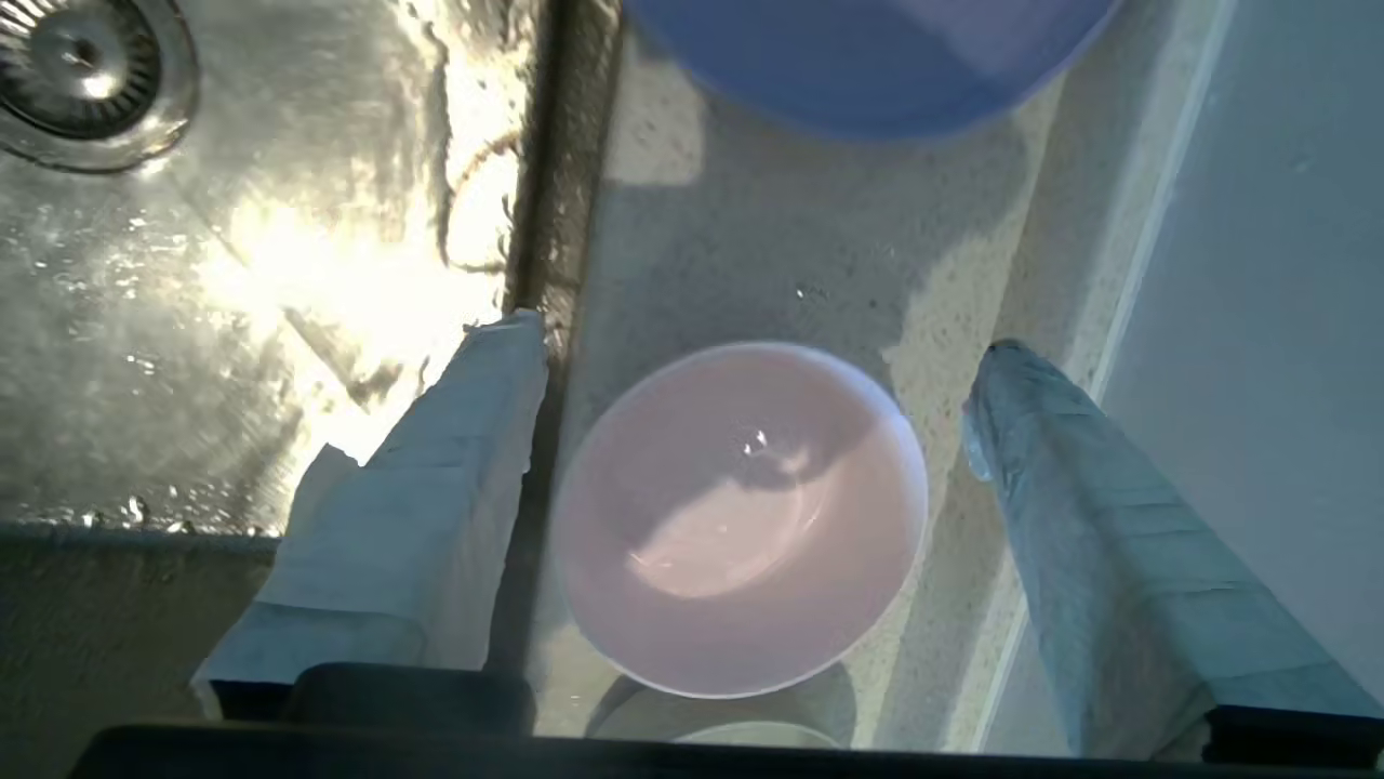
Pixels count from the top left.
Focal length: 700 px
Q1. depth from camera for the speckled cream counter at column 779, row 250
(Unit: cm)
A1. 24.5 cm

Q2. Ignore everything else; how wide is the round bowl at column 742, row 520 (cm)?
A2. 12.7 cm

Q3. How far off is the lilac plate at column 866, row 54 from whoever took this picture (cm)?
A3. 21.4 cm

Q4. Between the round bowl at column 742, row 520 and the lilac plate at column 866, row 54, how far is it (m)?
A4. 0.166 m

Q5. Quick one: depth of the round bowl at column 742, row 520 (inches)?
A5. 10.6 in

